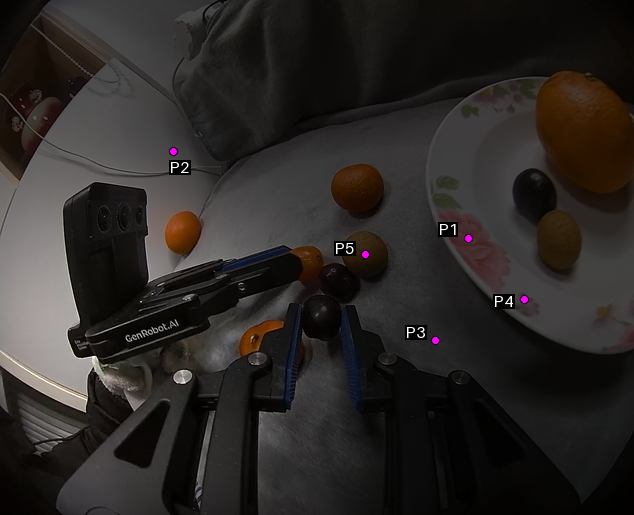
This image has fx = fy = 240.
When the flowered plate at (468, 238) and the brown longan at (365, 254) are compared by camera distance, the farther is the brown longan.
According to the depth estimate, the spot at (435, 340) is 4 in from the camera.
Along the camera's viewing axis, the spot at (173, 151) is 15 in out.
